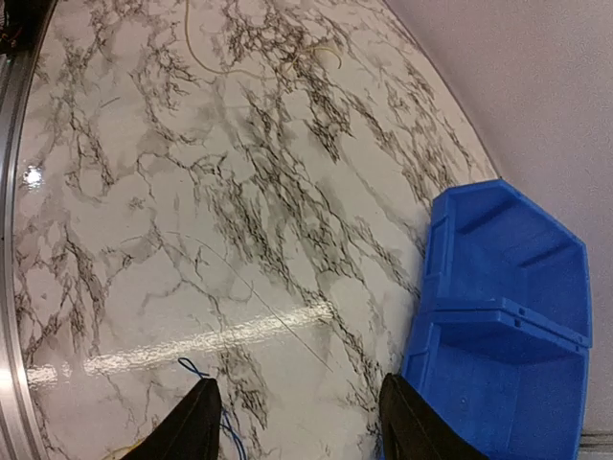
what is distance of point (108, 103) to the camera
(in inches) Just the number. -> 13.4
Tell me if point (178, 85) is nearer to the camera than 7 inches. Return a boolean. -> False
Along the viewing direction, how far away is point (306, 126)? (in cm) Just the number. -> 41.1
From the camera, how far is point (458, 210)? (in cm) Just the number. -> 37.4
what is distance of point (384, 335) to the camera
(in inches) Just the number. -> 13.2
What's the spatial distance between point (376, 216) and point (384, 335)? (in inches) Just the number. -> 5.6
